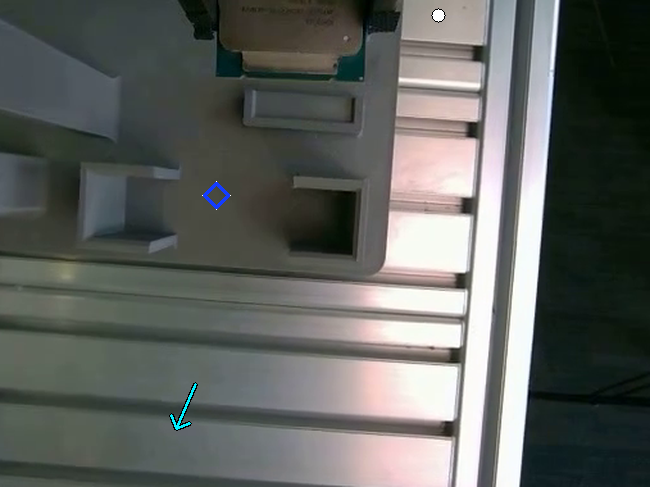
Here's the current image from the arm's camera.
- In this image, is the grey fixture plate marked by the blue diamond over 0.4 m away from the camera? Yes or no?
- No.
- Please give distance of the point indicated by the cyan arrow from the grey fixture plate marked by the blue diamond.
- Approx. 0.128 m.
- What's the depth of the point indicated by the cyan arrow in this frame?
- Approx. 0.277 m.
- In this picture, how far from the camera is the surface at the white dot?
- Approx. 0.259 m.
